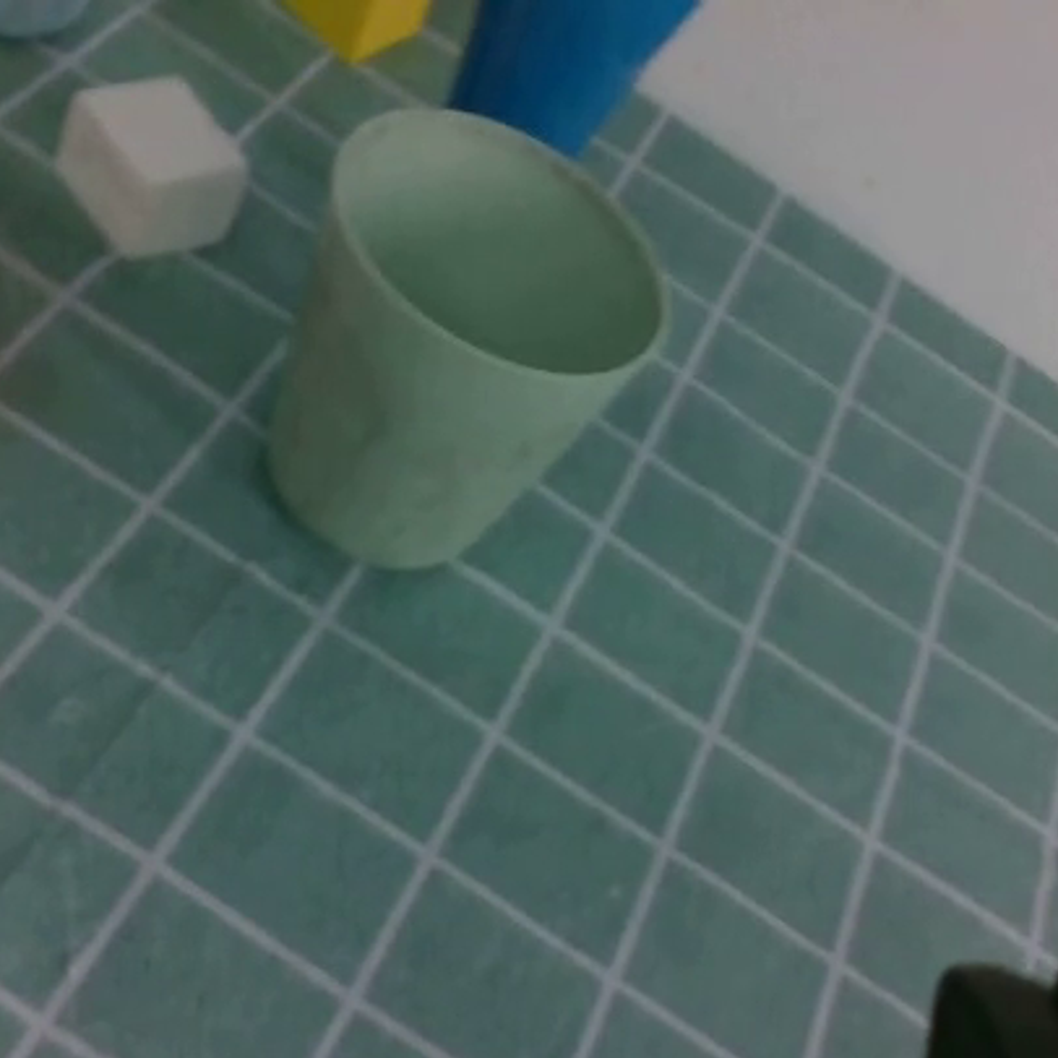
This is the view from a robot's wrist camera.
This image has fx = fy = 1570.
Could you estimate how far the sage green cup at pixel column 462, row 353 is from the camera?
Roughly 31.9 cm

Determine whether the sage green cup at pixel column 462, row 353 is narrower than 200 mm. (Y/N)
Y

